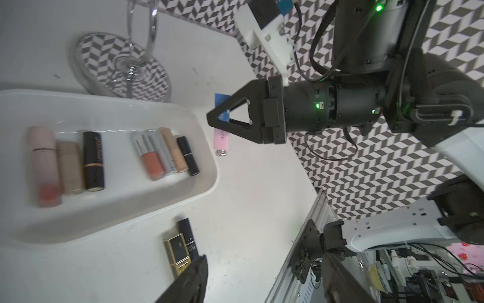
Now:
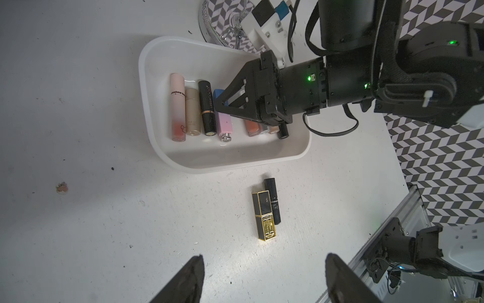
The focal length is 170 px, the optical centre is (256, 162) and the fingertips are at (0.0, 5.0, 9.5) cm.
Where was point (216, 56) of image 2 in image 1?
[96, 106]
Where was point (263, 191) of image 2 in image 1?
[176, 236]
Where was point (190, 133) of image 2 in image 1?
[70, 193]
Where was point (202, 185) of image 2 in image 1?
[89, 253]
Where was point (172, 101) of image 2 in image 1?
[36, 160]
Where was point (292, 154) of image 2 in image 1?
[203, 191]
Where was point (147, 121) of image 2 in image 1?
out of view
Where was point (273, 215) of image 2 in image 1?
[190, 258]
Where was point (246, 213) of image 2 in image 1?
[158, 266]
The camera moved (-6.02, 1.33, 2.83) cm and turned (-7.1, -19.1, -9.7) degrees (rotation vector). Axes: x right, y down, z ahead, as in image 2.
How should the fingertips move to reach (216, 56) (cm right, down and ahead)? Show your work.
Match in image 1: (96, 106)
Lens distortion: small
With the camera's turn undone = (96, 106) rotated by (7.1, 19.1, 9.7) degrees = (185, 77)
Parallax in x = 185 - 216 = -31 px
Pixels from centre = 185 - 256 = -71 px
Depth = (focal length · move right - pixels from centre · move ahead) / parallax = (170 · (-6.02) - (-71) · 2.83) / (-31) = (-1023.4 - (-200.93)) / (-31) = -822.47 / (-31) = 26.5 cm
Right of the camera ≈ -6.2 cm
Down from the camera ≈ -15.7 cm
From the fingertips = (right, down, depth) - fingertips = (-6.2, -15.7, 26.5) - (0.0, 5.0, 9.5) = (-6.2, -20.7, 17.0) cm
Between the fingers? no
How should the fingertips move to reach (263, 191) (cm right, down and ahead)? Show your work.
Match in image 1: (176, 236)
Lens distortion: small
With the camera's turn undone = (176, 236) rotated by (7.1, 19.1, 9.7) degrees = (231, 198)
Parallax in x = 231 - 263 = -32 px
Pixels from centre = 231 - 256 = -25 px
Depth = (focal length · move right - pixels from centre · move ahead) / parallax = (170 · (-6.02) - (-25) · 2.83) / (-32) = (-1023.4 - (-70.75)) / (-32) = -952.65 / (-32) = 29.8 cm
Right of the camera ≈ 1.2 cm
Down from the camera ≈ 4.8 cm
From the fingertips = (right, down, depth) - fingertips = (1.2, 4.8, 29.8) - (0.0, 5.0, 9.5) = (1.2, -0.2, 20.3) cm
Between the fingers? no
